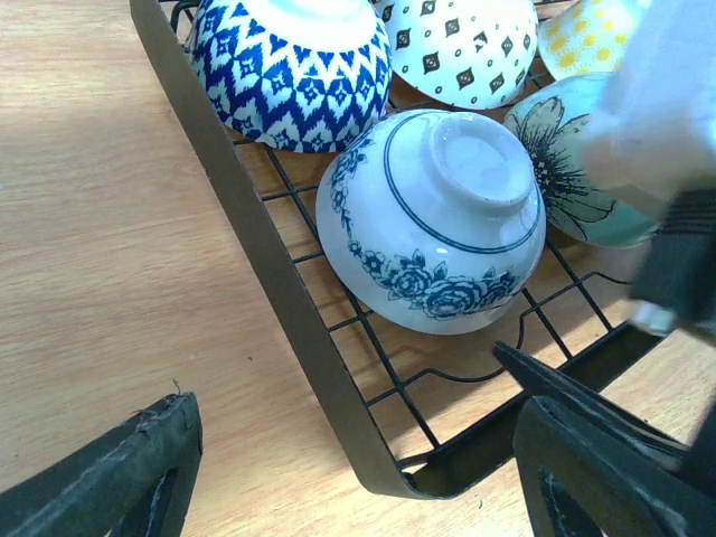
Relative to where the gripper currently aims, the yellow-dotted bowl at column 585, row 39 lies sixteen centimetres right and eight centimetres up.
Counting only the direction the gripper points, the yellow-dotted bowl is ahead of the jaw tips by twenty-seven centimetres.
